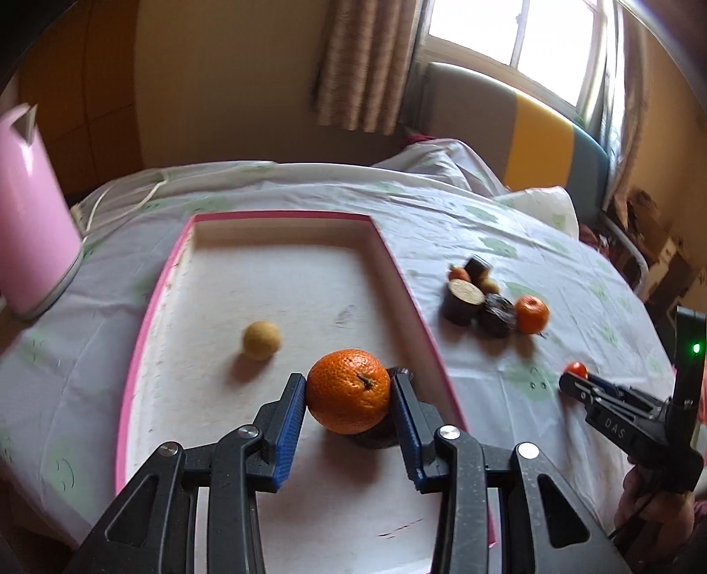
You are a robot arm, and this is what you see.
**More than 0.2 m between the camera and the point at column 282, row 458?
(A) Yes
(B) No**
B

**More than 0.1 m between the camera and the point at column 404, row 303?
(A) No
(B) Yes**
B

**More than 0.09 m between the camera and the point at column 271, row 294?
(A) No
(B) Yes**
B

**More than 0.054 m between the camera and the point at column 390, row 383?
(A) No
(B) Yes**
B

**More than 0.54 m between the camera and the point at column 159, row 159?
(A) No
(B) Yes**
B

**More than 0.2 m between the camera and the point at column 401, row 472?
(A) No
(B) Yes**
A

